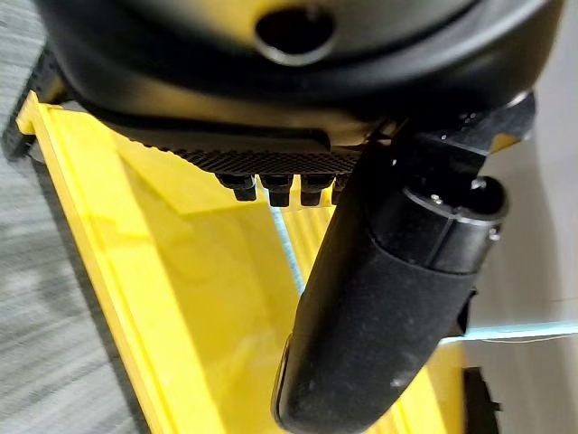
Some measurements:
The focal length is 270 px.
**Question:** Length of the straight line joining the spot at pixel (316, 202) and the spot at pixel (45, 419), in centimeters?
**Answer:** 63.5 centimeters

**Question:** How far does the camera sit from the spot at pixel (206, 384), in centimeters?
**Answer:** 48.2 centimeters

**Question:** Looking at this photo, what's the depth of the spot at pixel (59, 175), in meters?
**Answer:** 0.378 meters

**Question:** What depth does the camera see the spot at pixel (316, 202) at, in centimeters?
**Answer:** 17.0 centimeters

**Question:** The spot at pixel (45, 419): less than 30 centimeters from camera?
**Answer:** no

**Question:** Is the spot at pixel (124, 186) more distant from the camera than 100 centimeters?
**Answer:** no

